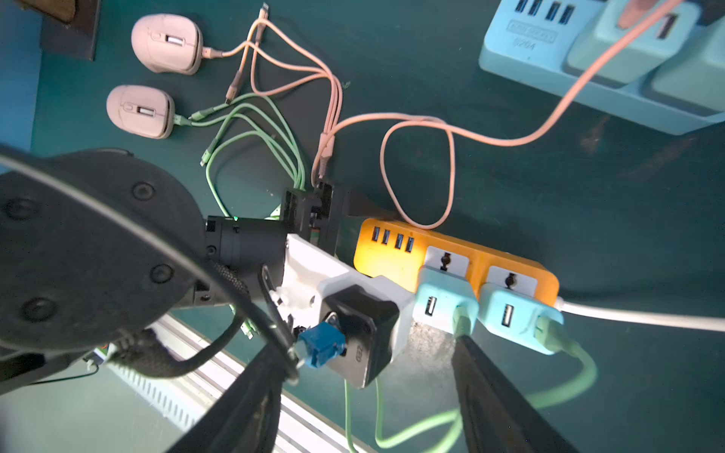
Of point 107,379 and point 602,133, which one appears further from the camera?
point 107,379

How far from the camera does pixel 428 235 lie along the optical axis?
20.2cm

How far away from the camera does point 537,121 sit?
0.219 meters

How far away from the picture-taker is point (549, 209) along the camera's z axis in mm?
218

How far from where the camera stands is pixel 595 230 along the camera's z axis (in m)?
0.209

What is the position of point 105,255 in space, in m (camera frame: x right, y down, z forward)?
(-0.081, 0.013, 0.080)

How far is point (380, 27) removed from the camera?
10.18 inches

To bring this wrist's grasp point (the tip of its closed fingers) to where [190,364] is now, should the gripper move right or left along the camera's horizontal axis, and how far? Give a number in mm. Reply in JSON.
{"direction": "left", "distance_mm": 82}

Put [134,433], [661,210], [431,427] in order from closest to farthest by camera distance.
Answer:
1. [661,210]
2. [431,427]
3. [134,433]

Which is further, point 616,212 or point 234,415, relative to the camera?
point 616,212

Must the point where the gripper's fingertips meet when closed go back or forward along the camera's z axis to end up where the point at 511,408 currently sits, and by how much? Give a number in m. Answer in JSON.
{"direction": "back", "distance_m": 0.032}

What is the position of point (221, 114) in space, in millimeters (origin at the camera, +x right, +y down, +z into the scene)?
(-178, -115, 319)

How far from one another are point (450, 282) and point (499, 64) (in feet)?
0.577

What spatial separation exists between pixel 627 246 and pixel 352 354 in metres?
0.236

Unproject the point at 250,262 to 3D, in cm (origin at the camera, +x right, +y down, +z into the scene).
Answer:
(-6.9, 2.8, 15.6)

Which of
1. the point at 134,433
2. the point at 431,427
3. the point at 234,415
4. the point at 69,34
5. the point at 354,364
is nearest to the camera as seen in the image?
the point at 234,415

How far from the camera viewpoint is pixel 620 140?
203 mm

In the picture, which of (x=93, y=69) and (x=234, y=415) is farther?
(x=93, y=69)

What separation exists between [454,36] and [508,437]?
0.275m

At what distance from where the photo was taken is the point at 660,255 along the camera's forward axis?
197 mm

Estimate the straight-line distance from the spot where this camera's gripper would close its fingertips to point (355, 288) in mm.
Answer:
40

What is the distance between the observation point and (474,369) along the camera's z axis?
0.080 m

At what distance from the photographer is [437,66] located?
0.797 ft

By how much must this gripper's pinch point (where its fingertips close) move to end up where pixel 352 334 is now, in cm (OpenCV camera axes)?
(-0.5, 0.1, 2.0)

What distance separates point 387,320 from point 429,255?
0.303ft

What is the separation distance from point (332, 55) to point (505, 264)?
25.2 cm

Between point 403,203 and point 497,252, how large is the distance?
0.093 meters
